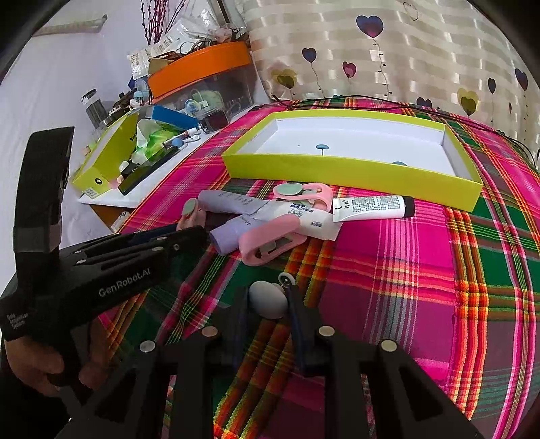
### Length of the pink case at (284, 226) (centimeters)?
4.3 cm.

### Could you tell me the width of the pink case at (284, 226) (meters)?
0.026 m.

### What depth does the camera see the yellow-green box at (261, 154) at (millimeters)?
205 mm.

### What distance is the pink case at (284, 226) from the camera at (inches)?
5.7 in.

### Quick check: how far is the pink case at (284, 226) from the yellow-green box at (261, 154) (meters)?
0.101 m.

